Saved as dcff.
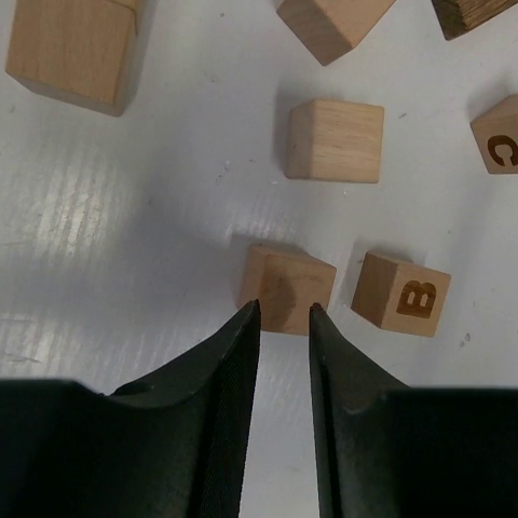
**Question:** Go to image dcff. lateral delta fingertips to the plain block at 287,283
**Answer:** 0.1 centimetres to the right.

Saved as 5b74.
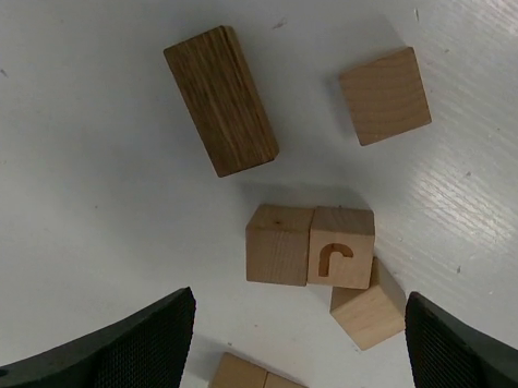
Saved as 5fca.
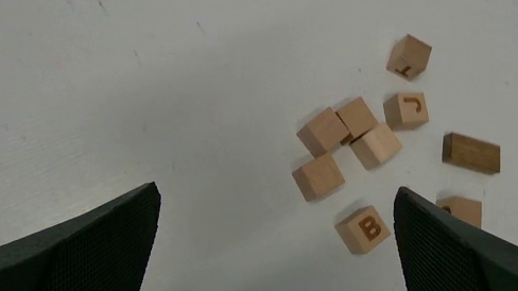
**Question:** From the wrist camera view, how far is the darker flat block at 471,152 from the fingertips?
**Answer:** Approximately 32.6 centimetres.

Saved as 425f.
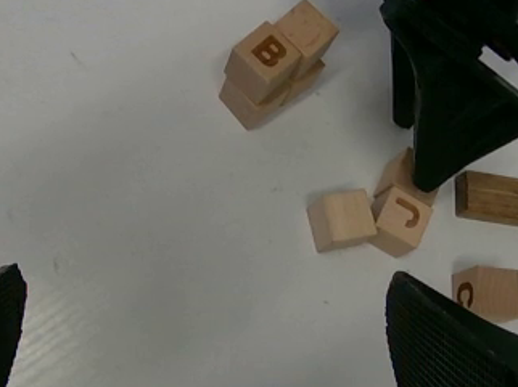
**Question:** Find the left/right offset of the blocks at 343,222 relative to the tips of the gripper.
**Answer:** 7.4 centimetres to the right.

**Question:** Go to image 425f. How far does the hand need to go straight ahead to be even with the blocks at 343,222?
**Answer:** Approximately 15.2 centimetres.

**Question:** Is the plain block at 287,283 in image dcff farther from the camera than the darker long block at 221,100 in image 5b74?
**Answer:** No.

